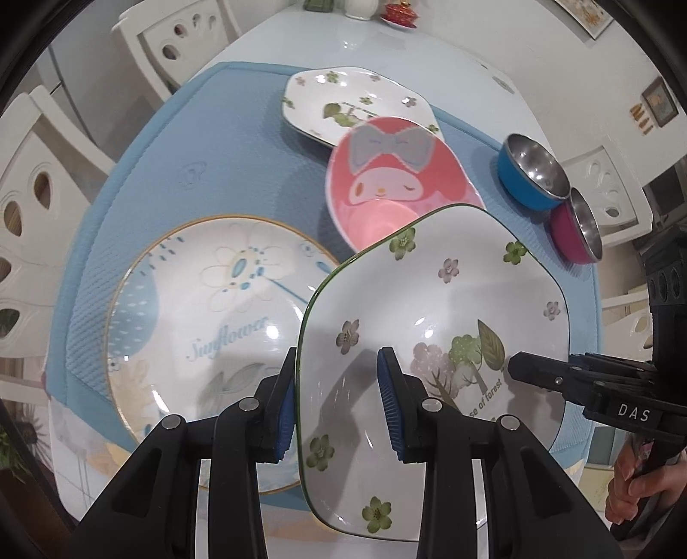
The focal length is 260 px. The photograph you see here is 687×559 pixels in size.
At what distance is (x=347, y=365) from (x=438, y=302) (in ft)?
0.205

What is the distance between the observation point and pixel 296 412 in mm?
90

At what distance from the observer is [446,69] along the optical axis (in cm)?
37.3

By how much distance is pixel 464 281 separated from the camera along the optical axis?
0.453 feet

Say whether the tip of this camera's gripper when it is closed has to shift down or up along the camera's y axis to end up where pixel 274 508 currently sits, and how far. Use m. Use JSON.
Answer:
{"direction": "down", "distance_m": 0.124}

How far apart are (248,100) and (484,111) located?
391 mm

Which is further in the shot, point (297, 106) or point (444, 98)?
point (444, 98)

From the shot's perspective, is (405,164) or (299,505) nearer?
(299,505)

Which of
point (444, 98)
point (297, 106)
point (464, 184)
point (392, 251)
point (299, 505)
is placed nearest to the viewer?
point (392, 251)

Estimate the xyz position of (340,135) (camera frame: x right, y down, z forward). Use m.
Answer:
(0.000, -0.140, 0.219)

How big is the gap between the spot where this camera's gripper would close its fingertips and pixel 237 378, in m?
0.070

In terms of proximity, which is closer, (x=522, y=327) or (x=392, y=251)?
(x=392, y=251)

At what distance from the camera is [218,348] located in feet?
0.492

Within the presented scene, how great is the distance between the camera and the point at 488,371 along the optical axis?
5.52 inches

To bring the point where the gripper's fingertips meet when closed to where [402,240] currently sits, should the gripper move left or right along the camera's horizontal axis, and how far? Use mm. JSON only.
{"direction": "right", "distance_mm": 28}

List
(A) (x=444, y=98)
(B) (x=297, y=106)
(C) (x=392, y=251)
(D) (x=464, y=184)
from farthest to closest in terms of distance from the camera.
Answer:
1. (A) (x=444, y=98)
2. (B) (x=297, y=106)
3. (D) (x=464, y=184)
4. (C) (x=392, y=251)

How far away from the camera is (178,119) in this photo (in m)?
0.199

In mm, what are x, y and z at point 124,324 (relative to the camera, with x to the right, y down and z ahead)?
(-137, 24, 126)

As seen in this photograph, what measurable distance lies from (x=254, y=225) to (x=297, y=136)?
0.364 ft

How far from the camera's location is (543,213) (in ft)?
0.917

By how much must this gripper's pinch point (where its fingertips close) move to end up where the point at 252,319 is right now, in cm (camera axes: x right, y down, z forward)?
(-5.5, -1.4, 2.8)

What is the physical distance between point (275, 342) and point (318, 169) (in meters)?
0.147

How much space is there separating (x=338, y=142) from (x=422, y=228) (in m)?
0.078

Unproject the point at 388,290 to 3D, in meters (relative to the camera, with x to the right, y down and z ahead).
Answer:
(0.023, 0.002, 0.123)

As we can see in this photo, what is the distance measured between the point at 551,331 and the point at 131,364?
274 millimetres

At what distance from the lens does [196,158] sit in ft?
0.628

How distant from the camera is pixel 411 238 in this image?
4.64 inches
